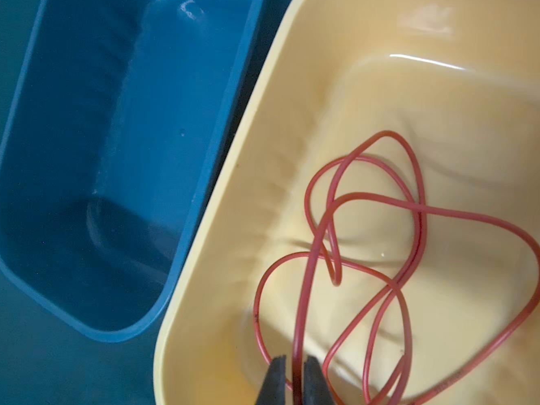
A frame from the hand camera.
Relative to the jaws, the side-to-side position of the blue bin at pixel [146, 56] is 12.3 cm left.
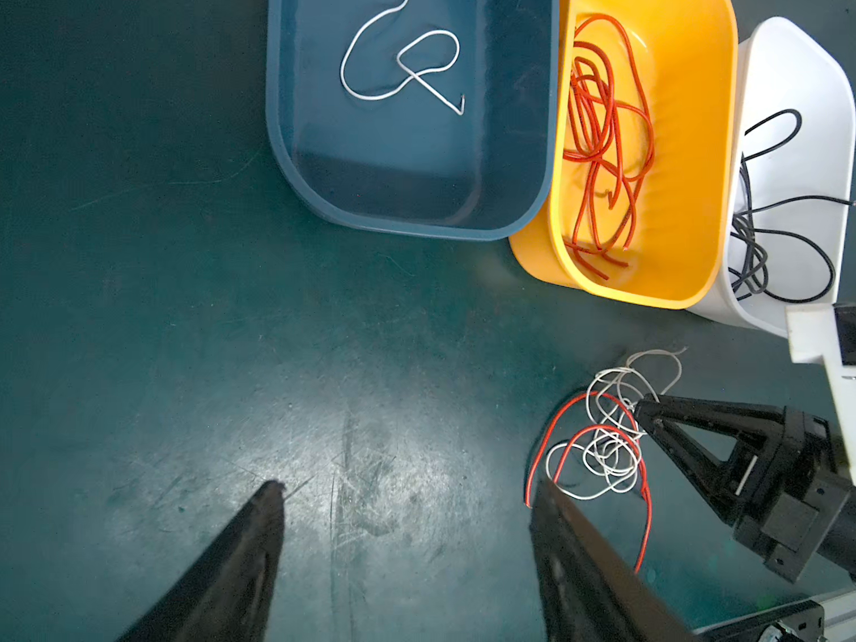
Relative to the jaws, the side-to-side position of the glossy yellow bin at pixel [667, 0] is 20.8 cm right.
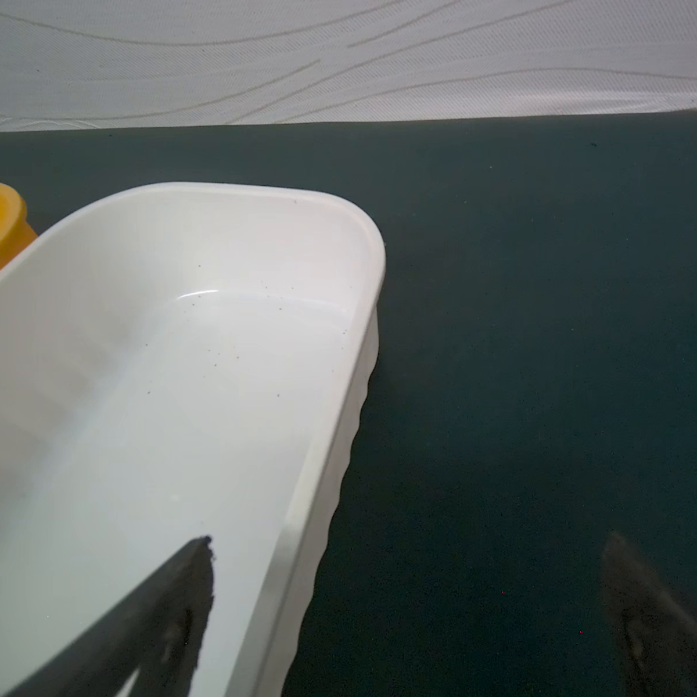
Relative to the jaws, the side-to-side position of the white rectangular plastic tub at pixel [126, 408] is 14.0 cm left.
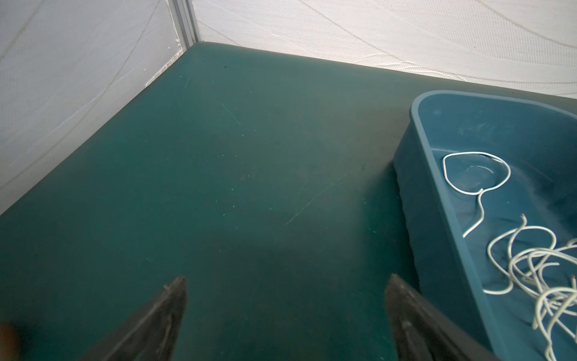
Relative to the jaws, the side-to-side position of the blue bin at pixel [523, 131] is 23.9 cm right.
